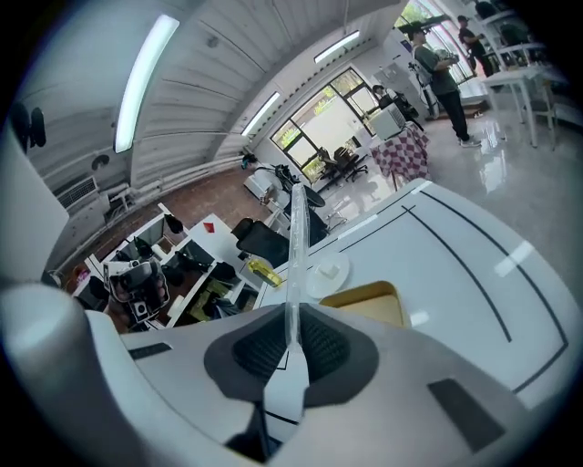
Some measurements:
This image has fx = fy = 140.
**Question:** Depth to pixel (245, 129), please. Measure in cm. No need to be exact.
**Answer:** 256 centimeters.

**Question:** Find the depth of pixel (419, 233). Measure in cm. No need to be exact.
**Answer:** 26 centimeters.

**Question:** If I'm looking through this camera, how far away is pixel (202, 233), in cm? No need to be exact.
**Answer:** 163 centimeters.

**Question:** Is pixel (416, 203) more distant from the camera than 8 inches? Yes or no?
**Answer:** Yes.

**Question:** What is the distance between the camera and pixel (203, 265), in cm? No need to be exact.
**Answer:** 135 centimeters.

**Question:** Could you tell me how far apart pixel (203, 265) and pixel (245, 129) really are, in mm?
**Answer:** 2963 millimeters.

